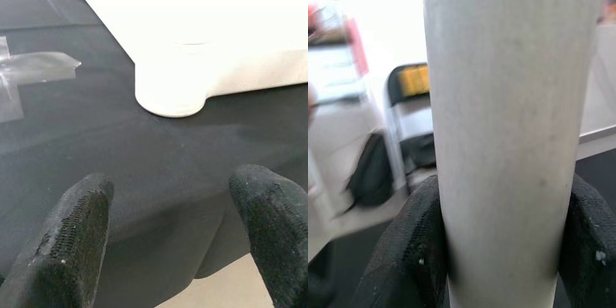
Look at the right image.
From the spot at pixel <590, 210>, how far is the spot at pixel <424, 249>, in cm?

4.2cm

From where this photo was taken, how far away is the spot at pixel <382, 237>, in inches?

2.6in

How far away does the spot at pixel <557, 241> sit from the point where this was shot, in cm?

6.8cm

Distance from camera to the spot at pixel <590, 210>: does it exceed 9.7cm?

No

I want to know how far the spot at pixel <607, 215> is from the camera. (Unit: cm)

6.3cm

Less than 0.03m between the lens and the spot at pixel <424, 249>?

No

